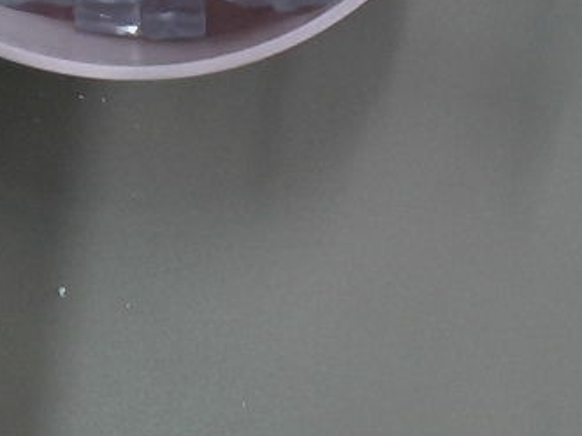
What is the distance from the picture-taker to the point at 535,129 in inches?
12.68

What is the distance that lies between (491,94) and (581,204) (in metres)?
0.06

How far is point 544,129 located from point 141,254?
167mm

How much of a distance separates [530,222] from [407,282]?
56mm

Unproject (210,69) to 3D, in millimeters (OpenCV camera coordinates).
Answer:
(-21, -39, 219)

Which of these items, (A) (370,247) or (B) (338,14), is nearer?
(B) (338,14)

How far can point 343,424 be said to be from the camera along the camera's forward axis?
331 millimetres

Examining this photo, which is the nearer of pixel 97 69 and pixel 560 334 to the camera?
pixel 97 69

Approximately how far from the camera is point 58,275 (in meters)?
0.32

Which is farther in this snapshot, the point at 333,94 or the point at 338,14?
the point at 333,94

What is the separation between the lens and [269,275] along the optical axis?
32.3cm

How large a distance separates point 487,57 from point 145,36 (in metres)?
0.13

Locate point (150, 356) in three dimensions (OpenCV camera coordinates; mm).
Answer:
(-56, 55, 324)

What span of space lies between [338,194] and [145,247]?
0.08 m

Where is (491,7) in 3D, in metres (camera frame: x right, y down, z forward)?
(0.078, -0.081, 0.316)

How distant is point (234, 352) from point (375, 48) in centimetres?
13.2

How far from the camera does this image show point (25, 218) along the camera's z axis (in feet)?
1.04

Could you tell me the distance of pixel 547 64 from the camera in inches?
12.58

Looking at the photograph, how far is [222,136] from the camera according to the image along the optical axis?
1.039 ft

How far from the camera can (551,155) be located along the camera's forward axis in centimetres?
32.4

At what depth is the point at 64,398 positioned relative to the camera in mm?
324
